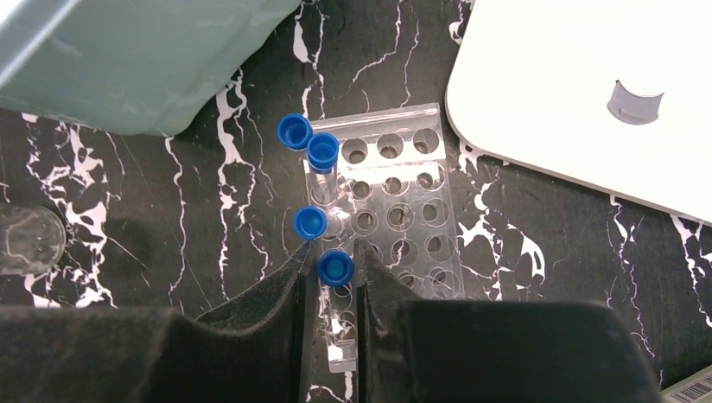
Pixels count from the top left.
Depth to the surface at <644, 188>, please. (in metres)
About 0.210 m.

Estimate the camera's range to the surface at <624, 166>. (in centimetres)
About 21.5 cm.

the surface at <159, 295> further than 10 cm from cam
Yes.

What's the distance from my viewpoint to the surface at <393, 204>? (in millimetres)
About 227 mm.

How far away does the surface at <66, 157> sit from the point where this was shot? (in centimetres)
About 24.2 cm.

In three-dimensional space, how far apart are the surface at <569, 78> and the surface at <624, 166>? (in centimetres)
About 6.1 cm.

